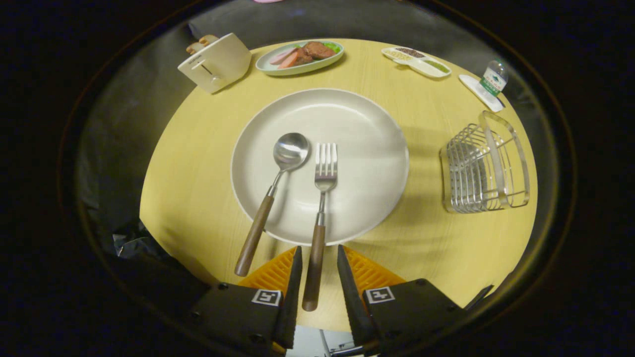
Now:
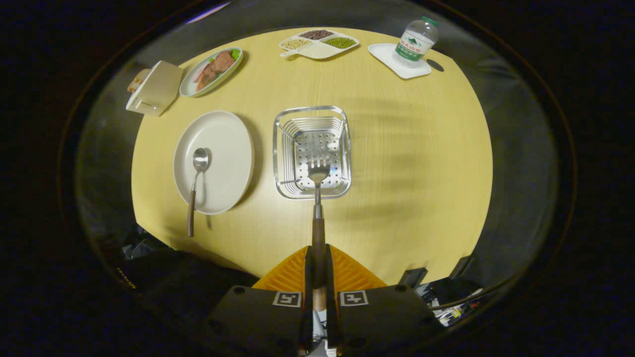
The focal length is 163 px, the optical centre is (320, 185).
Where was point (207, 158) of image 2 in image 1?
[307, 151]
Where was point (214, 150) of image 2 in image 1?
[315, 141]
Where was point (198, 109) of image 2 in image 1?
[282, 90]
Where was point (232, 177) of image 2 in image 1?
[353, 184]
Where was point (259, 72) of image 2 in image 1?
[368, 70]
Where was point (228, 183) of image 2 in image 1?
[343, 192]
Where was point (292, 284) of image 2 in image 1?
on the gripper
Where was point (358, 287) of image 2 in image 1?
on the gripper
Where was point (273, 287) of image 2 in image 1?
on the gripper
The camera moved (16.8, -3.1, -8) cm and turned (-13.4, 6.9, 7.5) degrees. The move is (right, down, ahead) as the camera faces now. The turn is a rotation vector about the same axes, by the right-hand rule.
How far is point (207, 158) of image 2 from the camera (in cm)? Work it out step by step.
Match in image 1: (307, 151)
Lens distortion: too large to triangulate
Depth by eye ≈ 25.5 cm
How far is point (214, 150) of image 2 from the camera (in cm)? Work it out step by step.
Match in image 1: (315, 141)
Lens distortion: too large to triangulate
Depth by eye ≈ 26.0 cm
